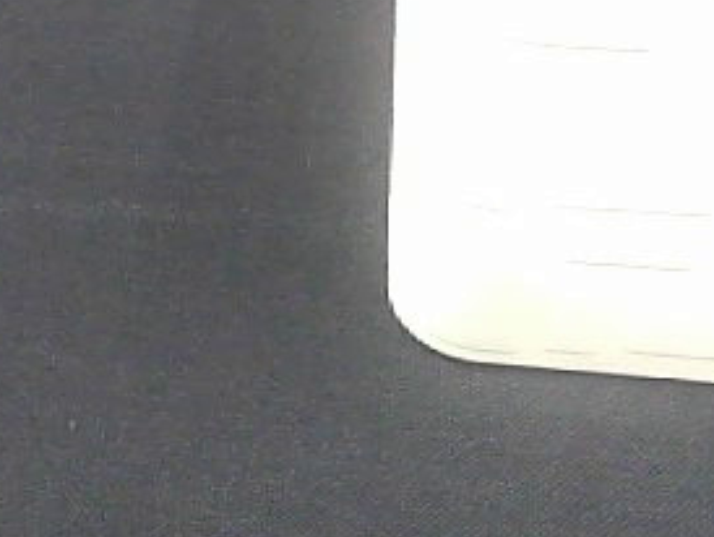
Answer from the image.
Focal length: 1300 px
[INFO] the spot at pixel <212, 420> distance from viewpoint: 42.2 cm
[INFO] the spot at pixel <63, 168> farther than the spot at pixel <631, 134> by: 12.4 cm
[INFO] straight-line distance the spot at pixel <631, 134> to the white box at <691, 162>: 2.0 cm
